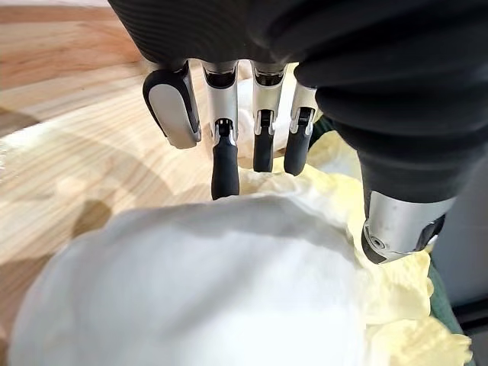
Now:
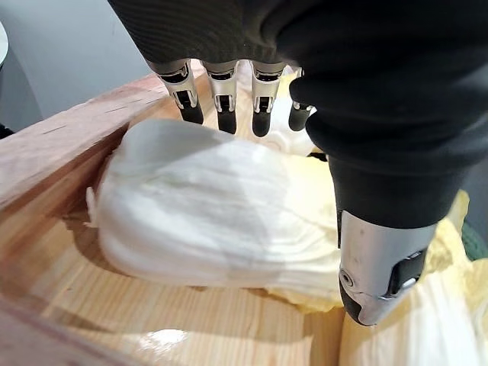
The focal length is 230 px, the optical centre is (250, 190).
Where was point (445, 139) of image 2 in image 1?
on the gripper
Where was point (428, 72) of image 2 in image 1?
on the gripper
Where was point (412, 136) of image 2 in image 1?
on the gripper
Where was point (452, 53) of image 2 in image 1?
on the gripper
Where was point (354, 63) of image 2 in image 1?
on the gripper
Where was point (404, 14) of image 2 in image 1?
on the gripper
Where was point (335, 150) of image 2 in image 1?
on the gripper
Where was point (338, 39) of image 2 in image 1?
on the gripper
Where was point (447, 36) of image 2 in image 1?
on the gripper
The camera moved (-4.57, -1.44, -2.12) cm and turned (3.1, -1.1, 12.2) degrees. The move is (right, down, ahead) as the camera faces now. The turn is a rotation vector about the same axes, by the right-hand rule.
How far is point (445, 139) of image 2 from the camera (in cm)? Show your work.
Match in image 1: it moves with the camera, so can't triangulate
Depth ~ 4.8 cm
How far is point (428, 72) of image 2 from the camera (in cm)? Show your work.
Match in image 1: it moves with the camera, so can't triangulate
Depth ~ 4.1 cm
